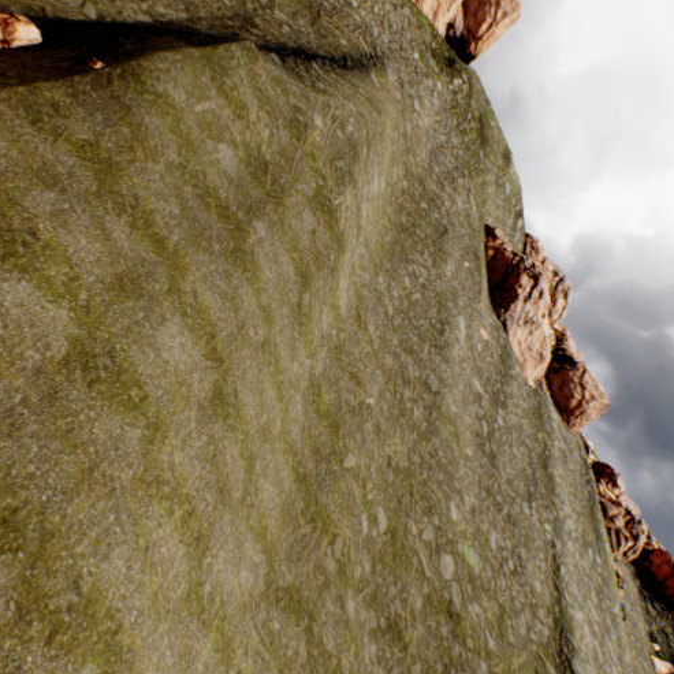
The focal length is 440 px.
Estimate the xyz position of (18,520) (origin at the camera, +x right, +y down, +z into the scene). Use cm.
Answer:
(-567, 326, 736)

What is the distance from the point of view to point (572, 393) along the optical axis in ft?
168

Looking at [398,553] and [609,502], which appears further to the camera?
[609,502]

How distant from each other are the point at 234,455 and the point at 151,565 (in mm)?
3851

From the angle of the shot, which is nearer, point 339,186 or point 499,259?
point 339,186

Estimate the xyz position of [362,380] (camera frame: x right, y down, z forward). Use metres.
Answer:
(1.29, 2.29, 23.07)

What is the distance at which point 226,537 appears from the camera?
12092mm

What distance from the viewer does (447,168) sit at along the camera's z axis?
46.2 meters

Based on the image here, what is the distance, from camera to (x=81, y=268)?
953cm

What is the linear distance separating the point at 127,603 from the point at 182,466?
3.12 meters

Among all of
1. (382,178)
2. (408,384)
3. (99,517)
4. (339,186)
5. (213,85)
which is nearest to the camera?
(99,517)

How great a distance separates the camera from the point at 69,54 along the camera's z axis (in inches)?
492

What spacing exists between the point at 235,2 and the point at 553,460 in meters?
43.8

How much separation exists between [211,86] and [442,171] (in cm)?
3385

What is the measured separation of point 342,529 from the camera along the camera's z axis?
18.5 m

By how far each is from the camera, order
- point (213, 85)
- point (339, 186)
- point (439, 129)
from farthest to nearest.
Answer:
point (439, 129) > point (339, 186) > point (213, 85)

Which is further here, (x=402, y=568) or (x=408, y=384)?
(x=408, y=384)

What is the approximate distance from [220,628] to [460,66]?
60.5 metres

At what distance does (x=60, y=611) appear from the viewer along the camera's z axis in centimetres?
740

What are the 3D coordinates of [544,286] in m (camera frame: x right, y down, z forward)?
(22.94, -5.63, 50.62)

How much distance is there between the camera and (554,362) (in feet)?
174

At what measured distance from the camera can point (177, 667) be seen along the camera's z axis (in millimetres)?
9820

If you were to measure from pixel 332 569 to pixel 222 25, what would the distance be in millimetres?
27623
